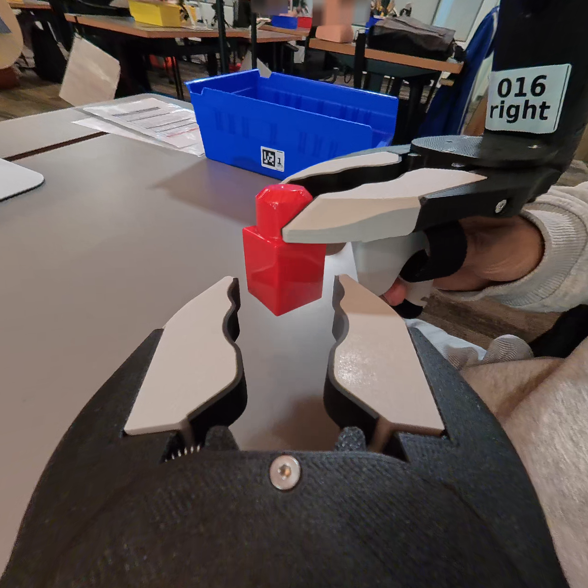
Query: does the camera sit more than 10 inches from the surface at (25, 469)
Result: no
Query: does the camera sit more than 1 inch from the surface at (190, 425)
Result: yes
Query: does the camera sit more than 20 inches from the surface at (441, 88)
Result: yes
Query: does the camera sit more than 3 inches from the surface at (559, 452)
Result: yes
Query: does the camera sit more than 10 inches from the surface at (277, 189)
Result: no
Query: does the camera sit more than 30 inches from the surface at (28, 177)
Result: no
